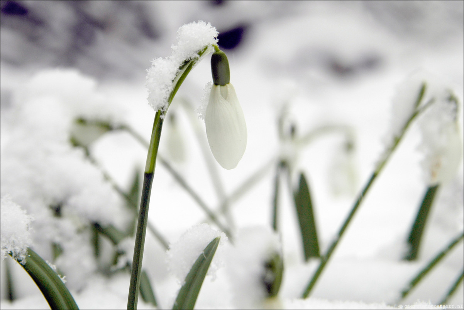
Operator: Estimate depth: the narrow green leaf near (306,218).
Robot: Close to 19.6 centimeters.
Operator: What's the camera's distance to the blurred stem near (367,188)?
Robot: I'd say 13.5 centimeters.
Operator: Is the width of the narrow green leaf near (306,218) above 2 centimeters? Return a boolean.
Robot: false
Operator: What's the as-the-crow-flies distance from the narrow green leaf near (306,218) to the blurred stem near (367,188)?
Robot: I'd say 6.3 centimeters.
